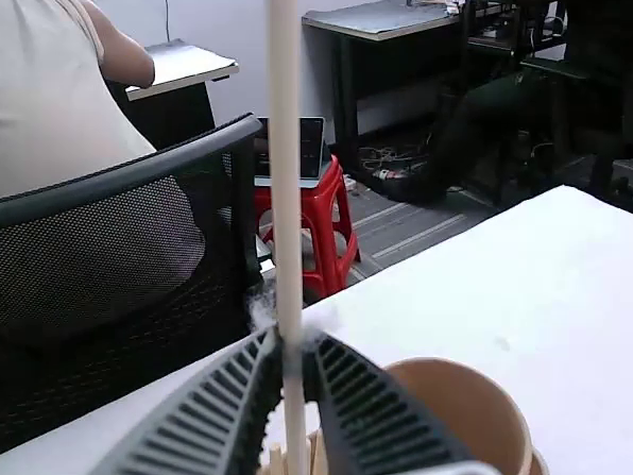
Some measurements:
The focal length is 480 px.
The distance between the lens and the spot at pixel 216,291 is 67.7 centimeters.
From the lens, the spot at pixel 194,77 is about 154.5 centimeters away.
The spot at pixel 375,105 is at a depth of 244.7 centimeters.
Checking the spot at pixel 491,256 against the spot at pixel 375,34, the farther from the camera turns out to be the spot at pixel 375,34.
